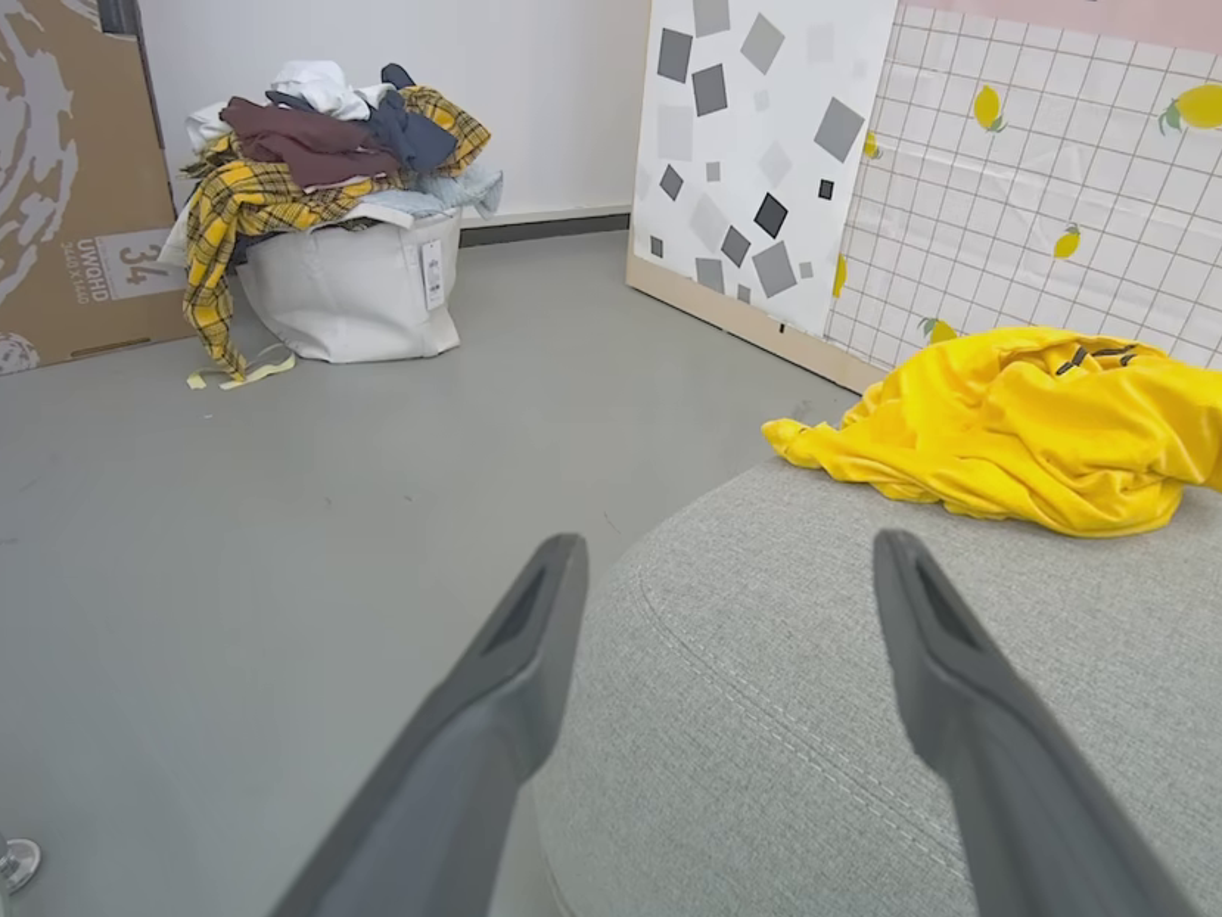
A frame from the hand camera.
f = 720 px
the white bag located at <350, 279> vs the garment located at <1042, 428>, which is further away white bag
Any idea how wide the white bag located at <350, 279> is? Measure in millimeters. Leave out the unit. 212
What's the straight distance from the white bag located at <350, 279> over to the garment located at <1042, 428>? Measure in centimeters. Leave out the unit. 106.0
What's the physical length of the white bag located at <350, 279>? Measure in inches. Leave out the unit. 13.1
